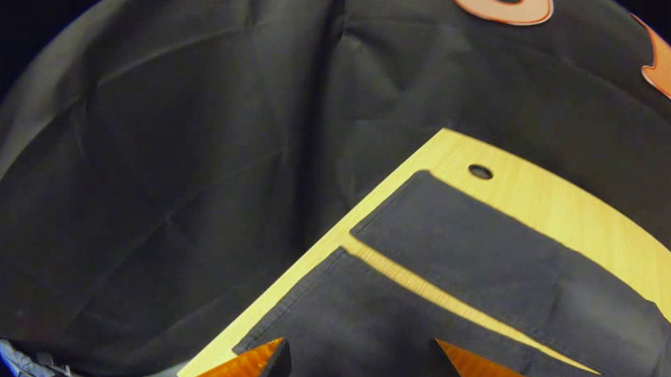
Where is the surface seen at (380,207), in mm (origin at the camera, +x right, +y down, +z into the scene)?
(66, 31, 380)

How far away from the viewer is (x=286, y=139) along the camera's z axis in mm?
677

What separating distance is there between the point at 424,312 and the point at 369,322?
6.3cm

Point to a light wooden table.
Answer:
(593, 221)

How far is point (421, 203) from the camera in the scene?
38.4 centimetres

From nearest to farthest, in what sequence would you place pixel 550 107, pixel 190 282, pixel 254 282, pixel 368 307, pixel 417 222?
pixel 368 307 → pixel 417 222 → pixel 550 107 → pixel 190 282 → pixel 254 282

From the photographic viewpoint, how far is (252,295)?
2.817ft

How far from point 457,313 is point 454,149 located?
410 mm

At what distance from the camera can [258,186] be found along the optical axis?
69.3 cm

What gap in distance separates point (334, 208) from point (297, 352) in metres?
0.779

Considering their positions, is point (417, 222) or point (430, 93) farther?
point (430, 93)

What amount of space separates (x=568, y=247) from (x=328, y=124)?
2.358 feet

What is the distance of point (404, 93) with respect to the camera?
72.3 cm

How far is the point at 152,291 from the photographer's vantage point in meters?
0.579

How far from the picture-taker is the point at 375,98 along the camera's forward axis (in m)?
0.768

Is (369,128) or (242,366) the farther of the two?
(369,128)

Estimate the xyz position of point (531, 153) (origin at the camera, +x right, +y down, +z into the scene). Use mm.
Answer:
(521, -139, 559)

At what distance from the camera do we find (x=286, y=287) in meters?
0.283
